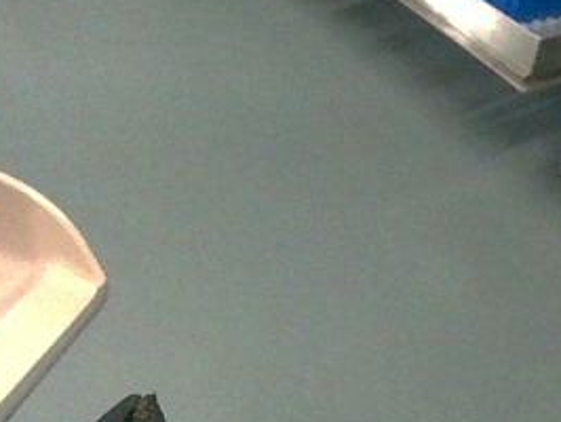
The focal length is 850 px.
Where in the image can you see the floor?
(370, 233)

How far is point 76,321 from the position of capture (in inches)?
10.75

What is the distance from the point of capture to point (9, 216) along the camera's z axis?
0.942ft

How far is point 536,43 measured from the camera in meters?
1.312

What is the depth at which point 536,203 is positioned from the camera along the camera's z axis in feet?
5.080
